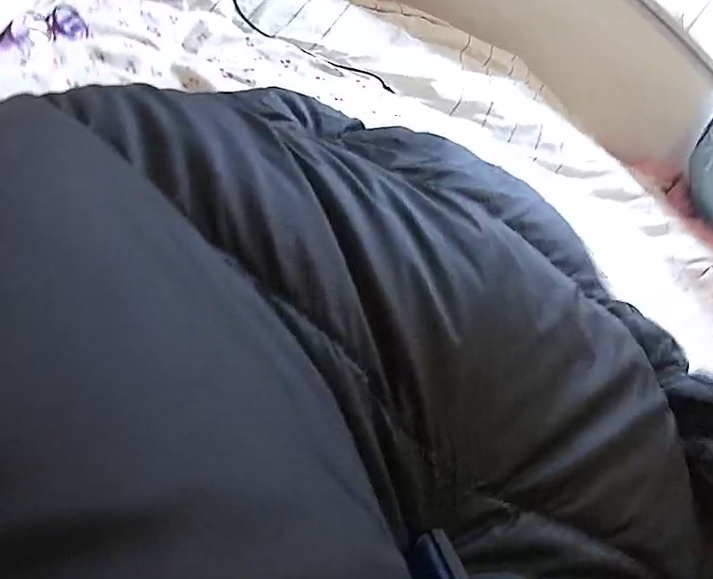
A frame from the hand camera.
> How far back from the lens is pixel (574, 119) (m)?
About 1.230 meters.
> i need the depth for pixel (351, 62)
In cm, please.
About 75.1 centimeters.
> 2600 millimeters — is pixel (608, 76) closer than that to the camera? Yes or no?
Yes.
